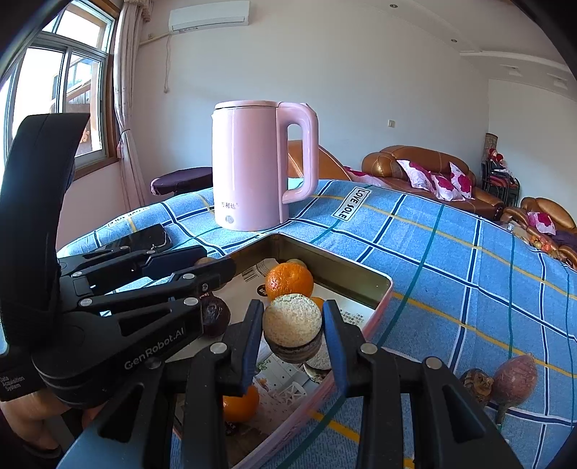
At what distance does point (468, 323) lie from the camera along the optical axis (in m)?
0.176

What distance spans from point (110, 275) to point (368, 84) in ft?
9.176

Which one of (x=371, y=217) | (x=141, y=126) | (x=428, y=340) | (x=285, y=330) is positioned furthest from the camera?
(x=141, y=126)

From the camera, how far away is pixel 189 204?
409mm

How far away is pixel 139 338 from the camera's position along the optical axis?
6.2 centimetres

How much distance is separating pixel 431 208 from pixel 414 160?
2.377 m

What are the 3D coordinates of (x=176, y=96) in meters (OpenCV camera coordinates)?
(-1.116, -1.487, 1.567)

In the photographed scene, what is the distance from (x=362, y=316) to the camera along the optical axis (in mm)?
201

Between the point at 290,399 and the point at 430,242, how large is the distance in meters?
0.288

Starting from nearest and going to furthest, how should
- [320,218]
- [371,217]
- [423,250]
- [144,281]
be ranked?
[144,281] < [423,250] < [371,217] < [320,218]

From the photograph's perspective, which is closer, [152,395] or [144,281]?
[152,395]

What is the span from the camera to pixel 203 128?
182.4 cm

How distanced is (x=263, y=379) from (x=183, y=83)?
95.20 inches

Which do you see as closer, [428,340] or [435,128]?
[428,340]

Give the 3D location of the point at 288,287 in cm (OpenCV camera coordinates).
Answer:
(-0.3, 3.5, 20.1)

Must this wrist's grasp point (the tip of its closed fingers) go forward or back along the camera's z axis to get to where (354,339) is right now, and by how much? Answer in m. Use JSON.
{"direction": "back", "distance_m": 0.045}

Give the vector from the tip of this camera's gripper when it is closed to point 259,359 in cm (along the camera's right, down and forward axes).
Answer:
(-2.7, 5.4, 3.5)

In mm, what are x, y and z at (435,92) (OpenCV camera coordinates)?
(2035, -2190, 2027)

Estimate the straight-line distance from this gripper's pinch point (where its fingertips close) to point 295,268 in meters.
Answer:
0.083

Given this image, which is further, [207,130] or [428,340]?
[207,130]

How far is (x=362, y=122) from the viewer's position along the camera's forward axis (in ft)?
6.991

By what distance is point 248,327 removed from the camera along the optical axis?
0.302ft

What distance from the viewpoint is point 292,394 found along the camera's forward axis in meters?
0.137

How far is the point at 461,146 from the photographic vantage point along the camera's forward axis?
2.490 meters

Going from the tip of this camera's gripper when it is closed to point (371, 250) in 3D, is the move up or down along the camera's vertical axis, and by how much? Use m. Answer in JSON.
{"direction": "up", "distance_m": 0.033}

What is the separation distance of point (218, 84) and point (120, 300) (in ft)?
7.629

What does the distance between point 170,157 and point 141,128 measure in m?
0.481
